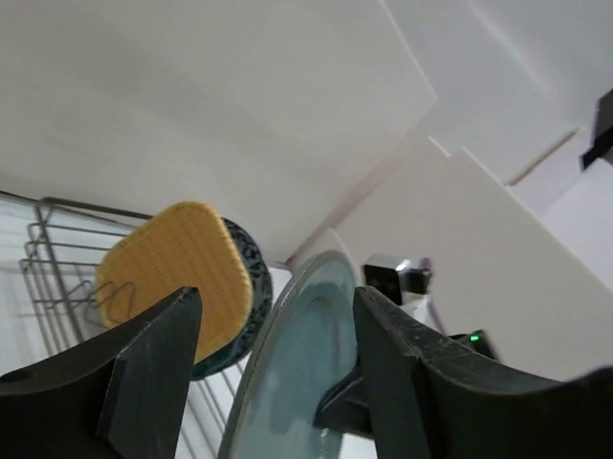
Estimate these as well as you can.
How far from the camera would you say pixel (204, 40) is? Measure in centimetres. 58.8 cm.
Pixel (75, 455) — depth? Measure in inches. 2.5 in.
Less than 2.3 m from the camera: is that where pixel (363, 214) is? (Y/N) Y.
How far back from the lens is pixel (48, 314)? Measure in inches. 20.2 in.
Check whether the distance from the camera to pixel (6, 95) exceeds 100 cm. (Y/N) N.
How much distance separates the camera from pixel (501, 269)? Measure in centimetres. 89.5 cm.
